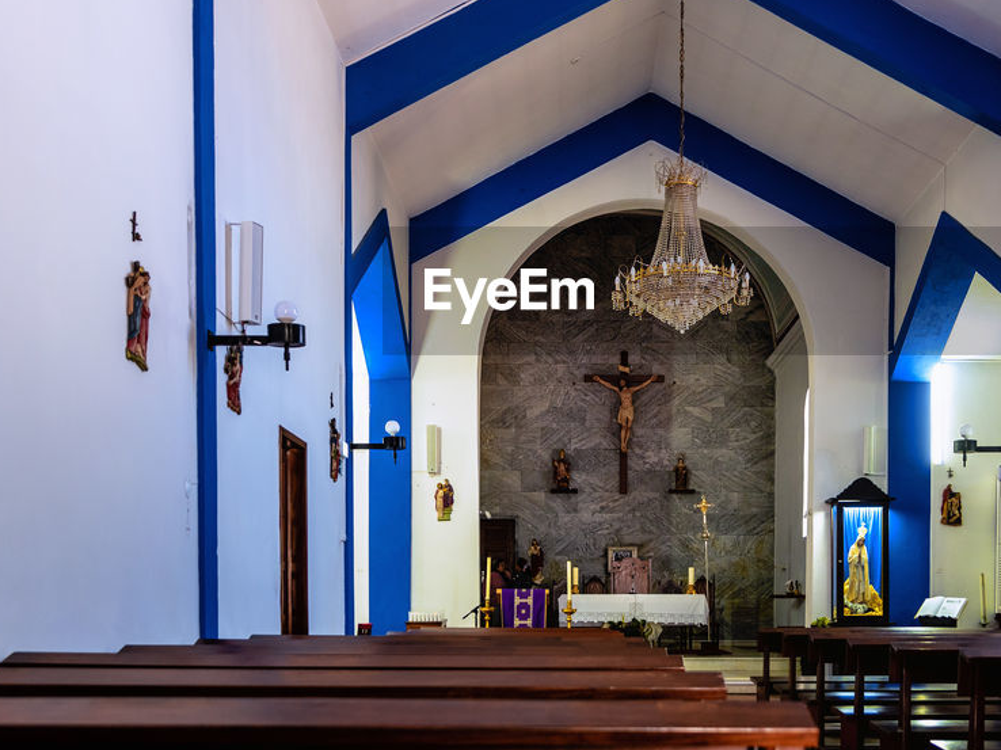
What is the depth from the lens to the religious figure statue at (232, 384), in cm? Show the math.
Edges: (233, 345), (232, 412)
Physical size parallel to the image plane ≈ 27.6 cm
Size in the image = √((233 − 232)² + (412 − 345)²) = 67 px
Focal length ≈ 1480 px
Distance = focal length × physical size / size in the image = 1480 × 27.6 / 67 = 609.7 cm
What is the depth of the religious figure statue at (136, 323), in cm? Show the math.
Edges: (138, 260), (138, 368)
Physical size parallel to the image plane ≈ 33.6 cm
Size in the image = 368 − 260 = 108 px
Distance = focal length × physical size / size in the image = 1480 × 33.6 / 108 = 460.4 cm
